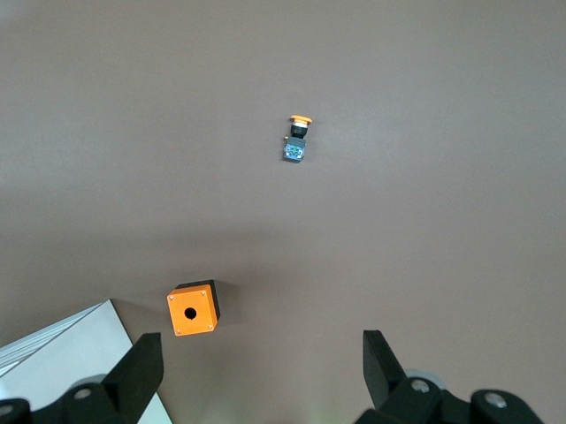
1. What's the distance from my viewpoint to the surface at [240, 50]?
Approx. 615 mm
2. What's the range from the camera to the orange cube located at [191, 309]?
Approx. 618 mm
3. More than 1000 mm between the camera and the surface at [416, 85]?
No
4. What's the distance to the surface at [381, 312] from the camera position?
Approx. 669 mm
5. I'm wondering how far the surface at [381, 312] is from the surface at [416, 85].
Approx. 433 mm
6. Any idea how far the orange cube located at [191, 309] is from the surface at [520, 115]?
Approx. 696 mm
